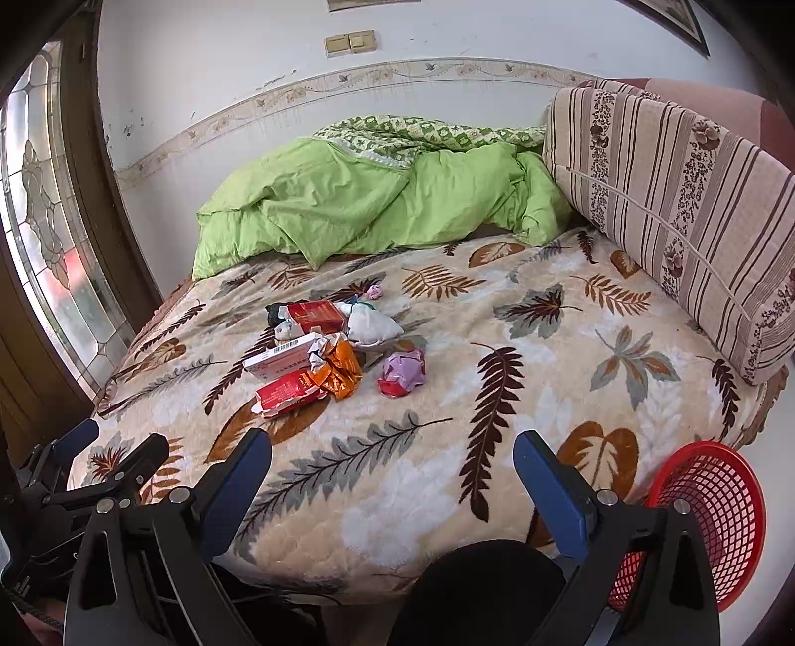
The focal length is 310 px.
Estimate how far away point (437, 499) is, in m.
0.26
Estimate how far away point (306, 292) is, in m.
0.61
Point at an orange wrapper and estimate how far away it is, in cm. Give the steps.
Pixel: (338, 375)
Opposite edges: (324, 389), (354, 354)
Size in the image = √((354 - 324)² + (389 - 354)²) = 46 px
Actual size ≈ 5.7 cm
Distance = focal length · actual size / size in the image = 310 · 5.7 / 46 = 38.4 cm
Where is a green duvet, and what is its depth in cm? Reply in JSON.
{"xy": [368, 185], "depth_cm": 69.9}
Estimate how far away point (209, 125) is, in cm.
75.6
